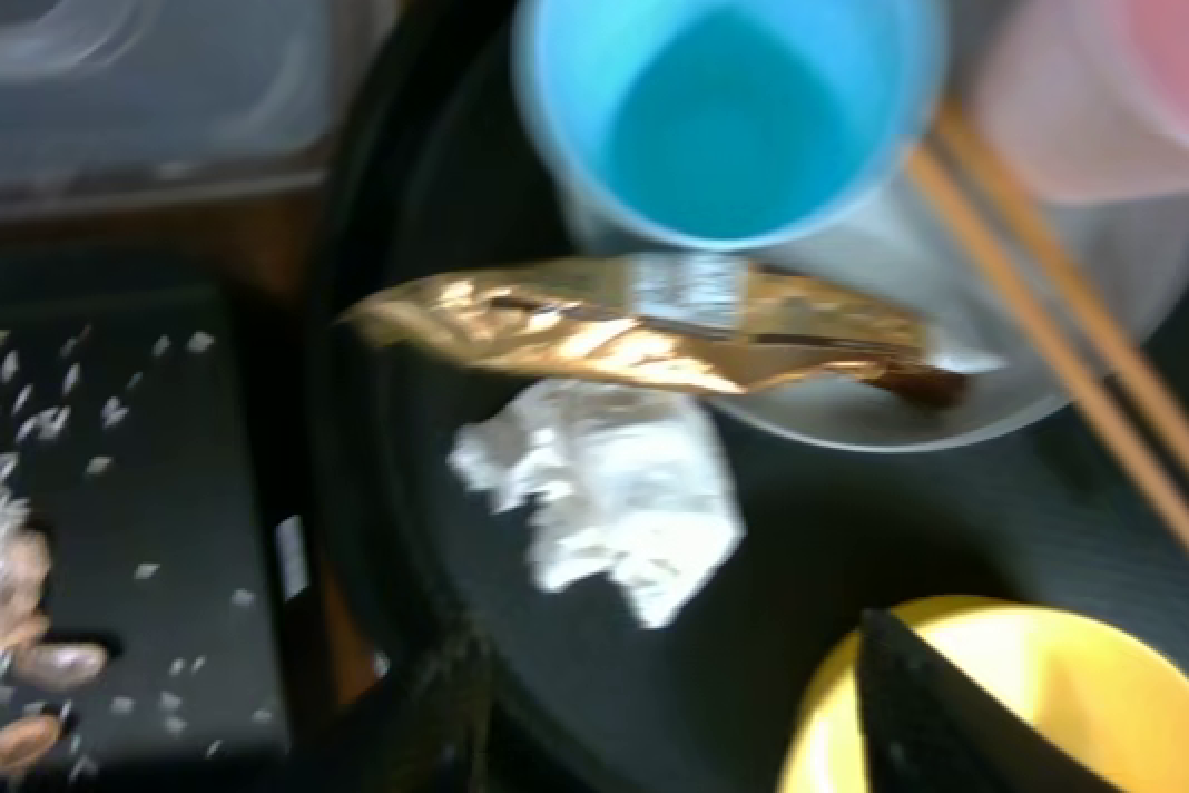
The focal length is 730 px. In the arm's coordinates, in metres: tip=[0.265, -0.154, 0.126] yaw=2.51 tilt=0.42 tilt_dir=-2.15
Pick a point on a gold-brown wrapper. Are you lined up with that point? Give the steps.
Gold-brown wrapper: pixel (700, 324)
Spot straight below the gripper: (684, 502)
Error right in the image ≈ 0.004 m
Error up in the image ≈ 0.049 m
Image right, in the arm's axes = (cos(yaw), sin(yaw)) = (cos(2.51), sin(2.51)) = (-0.807, 0.590)
Image up, in the arm's axes = (-sin(yaw), cos(yaw)) = (-0.590, -0.807)
Move = error right × image right + error up × image up = 0.004 × (-0.807, 0.590) + 0.049 × (-0.590, -0.807) = (-0.032, -0.037) m
New position = tip + move = (0.265, -0.154) + (-0.032, -0.037) = (0.233, -0.191) m
Length of the move = √((-0.032)² + (-0.037)²) = 0.049 m
Lined up (within 0.02 m)? 0.049 ≥ 0.02, so no
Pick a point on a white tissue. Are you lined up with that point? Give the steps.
White tissue: pixel (604, 448)
Spot straight below the gripper: (684, 502)
Error right in the image ≈ -0.023 m
Error up in the image ≈ 0.014 m
Image right, in the arm's axes = (cos(yaw), sin(yaw)) = (cos(2.51), sin(2.51)) = (-0.807, 0.590)
Image up, in the arm's axes = (-sin(yaw), cos(yaw)) = (-0.590, -0.807)
Move = error right × image right + error up × image up = -0.023 × (-0.807, 0.590) + 0.014 × (-0.590, -0.807) = (0.010, -0.025) m
New position = tip + move = (0.265, -0.154) + (0.010, -0.025) = (0.275, -0.179) m
Length of the move = √(0.010² + (-0.025)²) = 0.027 m
Lined up (within 0.02 m)? 0.027 ≥ 0.02, so no
